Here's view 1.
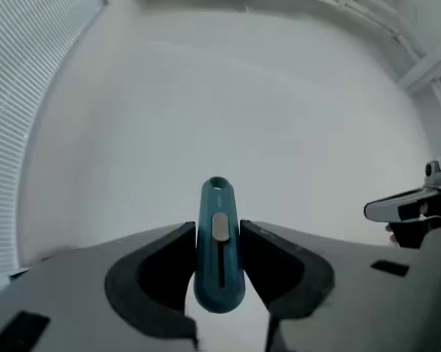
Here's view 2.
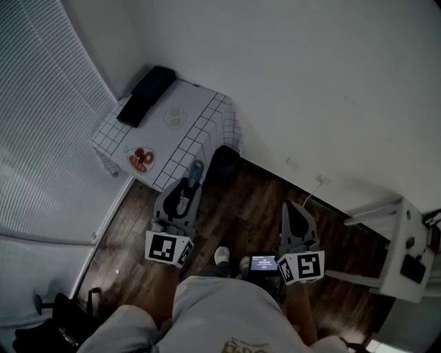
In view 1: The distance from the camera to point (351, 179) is 690 mm.
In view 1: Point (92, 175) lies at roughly 731 mm from the camera.
